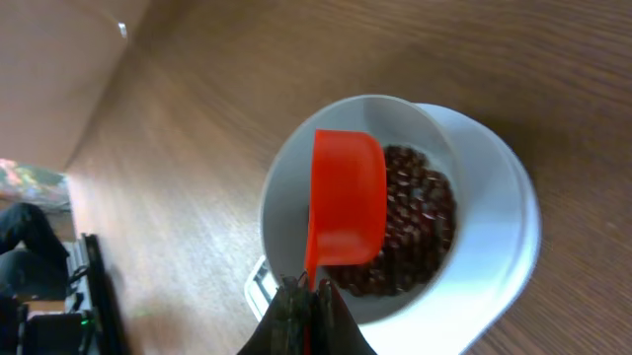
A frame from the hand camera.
Tell me how far into the scene the point at [116, 328] sits, measured from the camera. Round it.
Answer: Roughly 44 cm.
the depth at the point at [102, 167]? Round it.
Answer: Roughly 65 cm.
Does the point at [225, 187] fall at a range of less than 50 cm from the camera?
Answer: Yes.
Let me check the distance from the point at [482, 209] to the point at [322, 307]. Round it.
Answer: Roughly 13 cm.
Which has the larger distance to the camera, the point at [322, 307] or the point at [612, 194]?
Answer: The point at [612, 194].
